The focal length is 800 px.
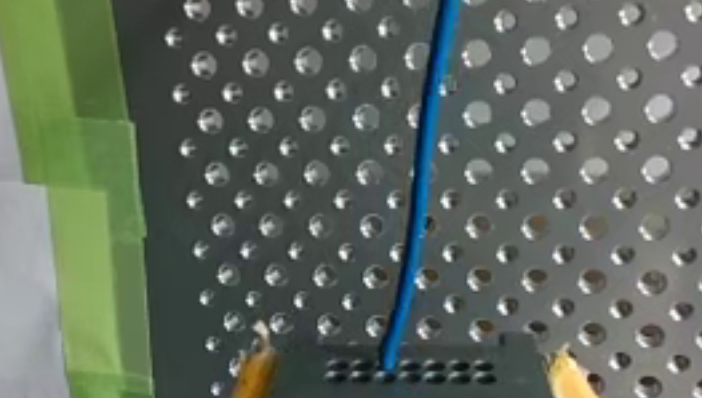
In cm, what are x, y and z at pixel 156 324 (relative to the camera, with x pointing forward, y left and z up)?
(33.3, 8.0, -5.2)

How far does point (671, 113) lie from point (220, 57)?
15.9 cm

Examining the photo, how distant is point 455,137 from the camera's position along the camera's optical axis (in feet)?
0.937

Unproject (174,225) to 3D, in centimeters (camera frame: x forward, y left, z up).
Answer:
(32.1, 6.9, -1.1)

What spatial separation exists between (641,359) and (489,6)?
13.5cm

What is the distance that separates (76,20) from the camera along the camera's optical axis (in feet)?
1.027

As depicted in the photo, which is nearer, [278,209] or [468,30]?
[468,30]

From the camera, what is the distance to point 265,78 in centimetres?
29.8

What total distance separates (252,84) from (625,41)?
13.1 centimetres

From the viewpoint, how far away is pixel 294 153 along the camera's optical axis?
0.301 metres

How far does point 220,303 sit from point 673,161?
0.587 ft

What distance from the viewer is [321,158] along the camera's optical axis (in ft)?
0.980

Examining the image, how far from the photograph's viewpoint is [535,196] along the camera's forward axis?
0.280m

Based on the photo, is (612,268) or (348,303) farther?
(348,303)

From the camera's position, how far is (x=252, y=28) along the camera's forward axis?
0.969 feet

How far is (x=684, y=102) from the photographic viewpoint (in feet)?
0.857

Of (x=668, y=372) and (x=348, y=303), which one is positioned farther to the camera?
(x=348, y=303)
